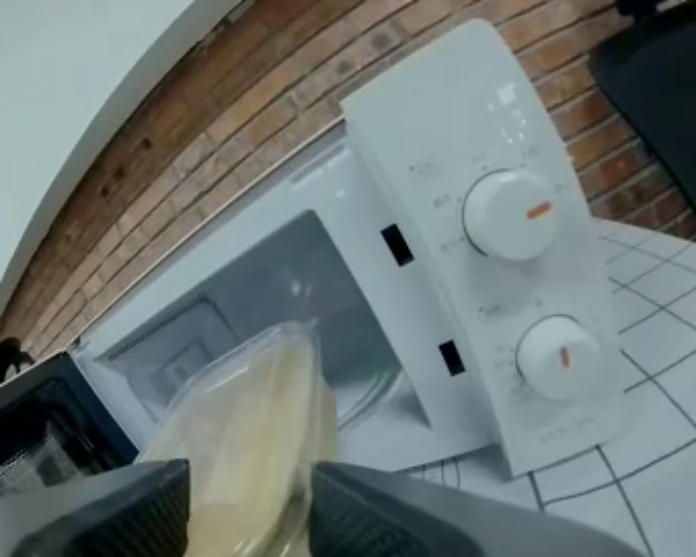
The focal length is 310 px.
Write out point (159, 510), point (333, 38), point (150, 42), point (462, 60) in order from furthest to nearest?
point (333, 38), point (150, 42), point (462, 60), point (159, 510)

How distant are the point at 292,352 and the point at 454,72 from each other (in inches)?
6.28

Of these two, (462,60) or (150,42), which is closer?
(462,60)

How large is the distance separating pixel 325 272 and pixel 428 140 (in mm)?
348

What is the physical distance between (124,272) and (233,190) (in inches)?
16.77

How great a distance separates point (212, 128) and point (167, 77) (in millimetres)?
173

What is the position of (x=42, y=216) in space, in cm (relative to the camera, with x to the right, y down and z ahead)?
(-82.3, -20.8, 58.7)

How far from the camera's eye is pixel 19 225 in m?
0.561

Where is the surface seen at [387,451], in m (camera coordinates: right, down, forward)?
(0.037, 0.133, 0.229)

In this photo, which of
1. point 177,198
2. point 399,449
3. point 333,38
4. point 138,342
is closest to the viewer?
point 399,449

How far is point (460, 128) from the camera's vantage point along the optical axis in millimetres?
137

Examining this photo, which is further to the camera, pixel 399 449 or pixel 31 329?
pixel 31 329

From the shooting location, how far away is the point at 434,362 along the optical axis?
202 mm

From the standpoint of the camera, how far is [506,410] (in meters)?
0.170

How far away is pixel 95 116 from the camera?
475mm

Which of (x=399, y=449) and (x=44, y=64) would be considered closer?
(x=399, y=449)

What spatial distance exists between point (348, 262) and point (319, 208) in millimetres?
36

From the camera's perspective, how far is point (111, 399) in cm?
24.8

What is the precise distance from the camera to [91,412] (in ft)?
0.735

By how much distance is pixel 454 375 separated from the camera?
0.665ft

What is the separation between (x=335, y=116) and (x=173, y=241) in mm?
475

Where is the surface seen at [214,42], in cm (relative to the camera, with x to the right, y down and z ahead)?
(-24.5, -52.1, 55.1)

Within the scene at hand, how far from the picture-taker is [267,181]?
18.1cm
